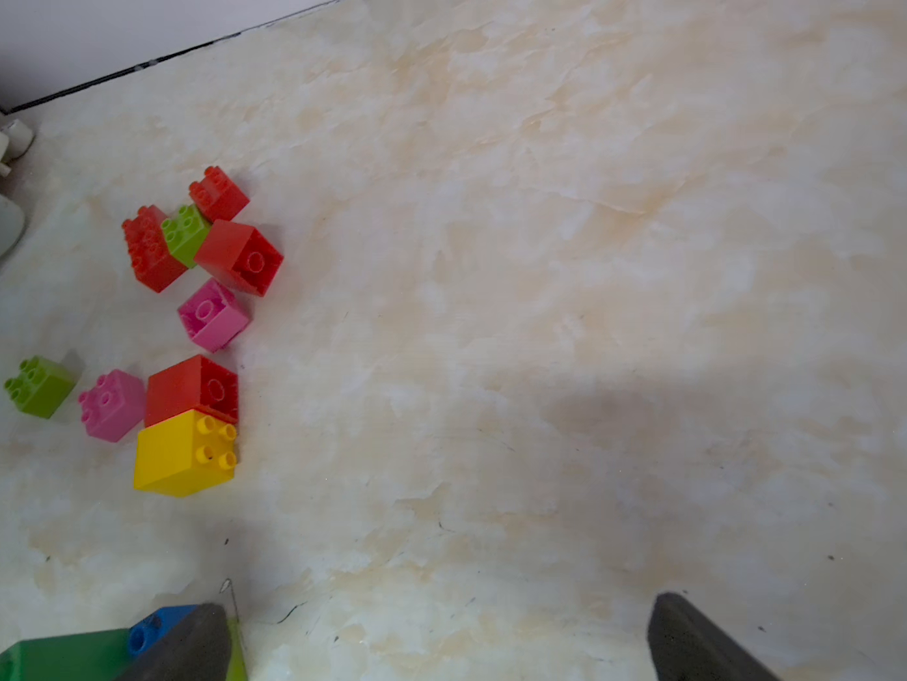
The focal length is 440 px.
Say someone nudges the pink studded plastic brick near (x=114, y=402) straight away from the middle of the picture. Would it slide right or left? Left
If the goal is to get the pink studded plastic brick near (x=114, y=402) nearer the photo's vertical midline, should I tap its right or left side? Left
